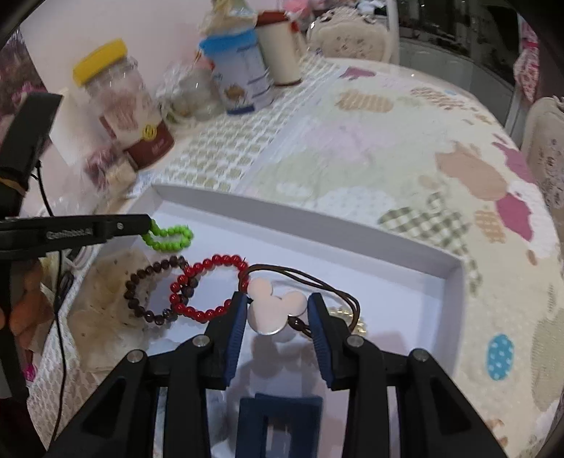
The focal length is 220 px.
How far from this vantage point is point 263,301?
127 mm

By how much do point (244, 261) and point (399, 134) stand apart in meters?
0.273

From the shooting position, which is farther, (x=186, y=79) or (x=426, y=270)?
(x=186, y=79)

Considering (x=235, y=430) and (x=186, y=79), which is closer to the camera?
(x=235, y=430)

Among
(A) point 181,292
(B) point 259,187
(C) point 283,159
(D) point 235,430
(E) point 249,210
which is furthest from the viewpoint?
(C) point 283,159

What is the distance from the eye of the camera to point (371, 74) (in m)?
0.445

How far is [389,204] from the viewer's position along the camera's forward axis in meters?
0.200

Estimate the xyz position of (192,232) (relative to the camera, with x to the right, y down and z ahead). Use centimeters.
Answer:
(-9.2, 0.3, 21.7)

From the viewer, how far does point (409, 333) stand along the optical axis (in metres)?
0.128

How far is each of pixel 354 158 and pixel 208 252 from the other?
0.194 metres

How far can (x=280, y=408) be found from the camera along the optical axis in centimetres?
9.5

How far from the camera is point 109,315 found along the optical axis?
143 mm

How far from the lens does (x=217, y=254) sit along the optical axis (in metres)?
0.198

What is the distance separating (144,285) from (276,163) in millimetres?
201

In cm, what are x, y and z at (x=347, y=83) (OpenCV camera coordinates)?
(14.9, -32.9, 40.9)

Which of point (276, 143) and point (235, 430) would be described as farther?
point (276, 143)

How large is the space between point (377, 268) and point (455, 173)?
7.13 inches

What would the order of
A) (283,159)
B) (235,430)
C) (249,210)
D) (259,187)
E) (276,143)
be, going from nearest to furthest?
1. (235,430)
2. (249,210)
3. (259,187)
4. (283,159)
5. (276,143)

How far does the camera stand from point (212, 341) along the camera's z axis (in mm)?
70

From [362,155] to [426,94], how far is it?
33.3 cm

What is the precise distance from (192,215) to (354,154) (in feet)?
0.670

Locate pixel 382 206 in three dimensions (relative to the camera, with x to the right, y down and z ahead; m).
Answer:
(0.098, -0.023, 0.200)

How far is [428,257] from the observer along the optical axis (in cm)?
14.0
